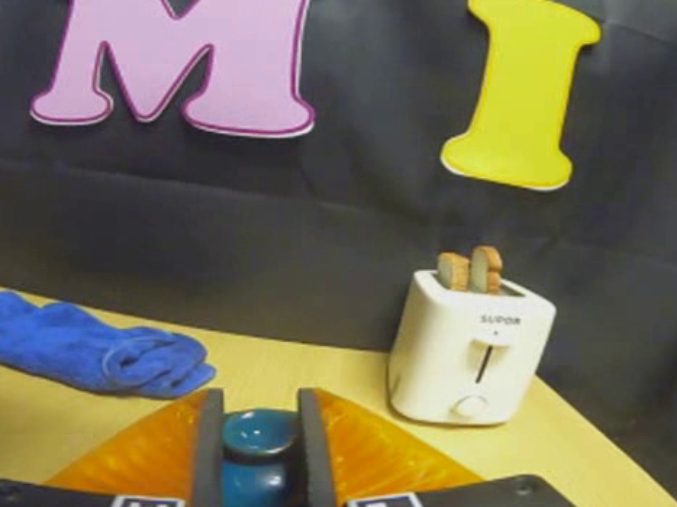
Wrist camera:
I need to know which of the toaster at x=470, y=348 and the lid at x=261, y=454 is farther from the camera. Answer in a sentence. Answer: Of the toaster at x=470, y=348 and the lid at x=261, y=454, the more remote from the camera is the toaster.
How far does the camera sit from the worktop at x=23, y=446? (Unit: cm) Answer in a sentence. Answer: The camera sees the worktop at x=23, y=446 at a depth of 22.3 cm.
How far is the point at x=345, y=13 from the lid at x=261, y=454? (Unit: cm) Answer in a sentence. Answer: Taking depth into account, the point at x=345, y=13 and the lid at x=261, y=454 are 50.5 cm apart.
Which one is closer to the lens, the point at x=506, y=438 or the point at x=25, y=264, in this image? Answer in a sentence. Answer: Weighing the point at x=506, y=438 against the point at x=25, y=264 for camera distance, the nearer is the point at x=506, y=438.
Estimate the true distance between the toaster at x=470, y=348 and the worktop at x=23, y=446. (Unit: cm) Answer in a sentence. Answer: The distance from the toaster at x=470, y=348 to the worktop at x=23, y=446 is 37.6 cm.
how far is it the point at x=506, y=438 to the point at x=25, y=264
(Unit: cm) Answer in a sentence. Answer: As the crow flies, the point at x=506, y=438 to the point at x=25, y=264 is 67.2 cm.
